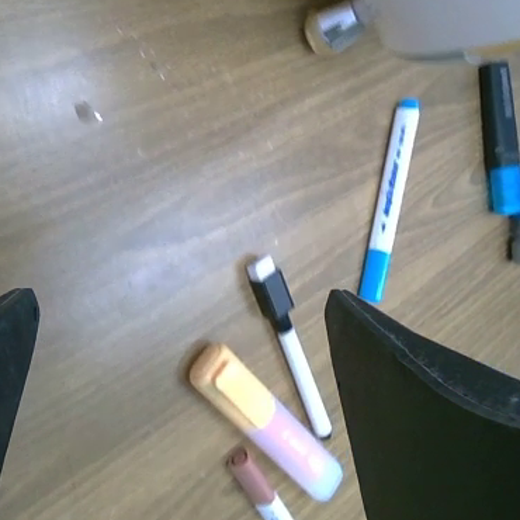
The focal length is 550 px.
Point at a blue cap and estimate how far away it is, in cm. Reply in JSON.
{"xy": [506, 201], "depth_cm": 38.1}
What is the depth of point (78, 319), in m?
0.226
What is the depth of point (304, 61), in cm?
28.9
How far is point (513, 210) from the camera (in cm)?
38.3
